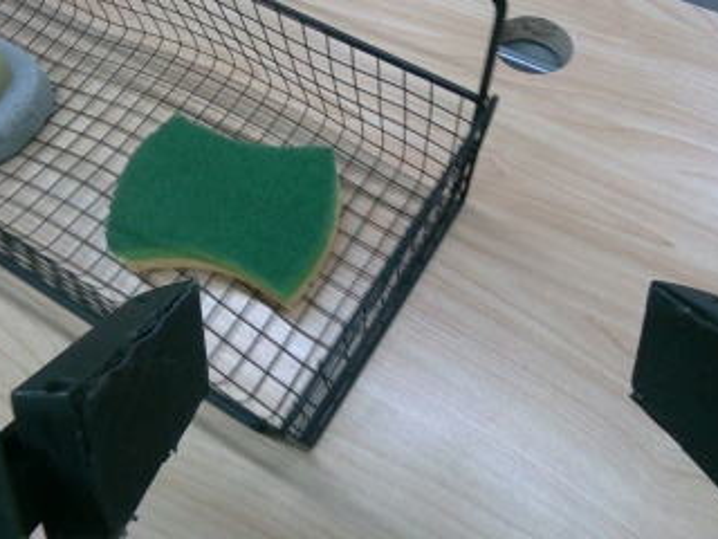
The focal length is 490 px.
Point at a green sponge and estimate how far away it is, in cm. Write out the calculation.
Position in the image: (225, 205)
Edge pixels: (118, 184), (332, 232)
Apparent span = sqrt((332 - 118)^2 + (232 - 184)^2) = 219 px
Physical span: about 10.2 cm
Distance = focal length * physical span / apparent span = 490 * 10.2 / 219 = 22.8 cm
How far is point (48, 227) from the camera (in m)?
0.245
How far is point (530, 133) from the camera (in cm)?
27.1
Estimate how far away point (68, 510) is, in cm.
6.1
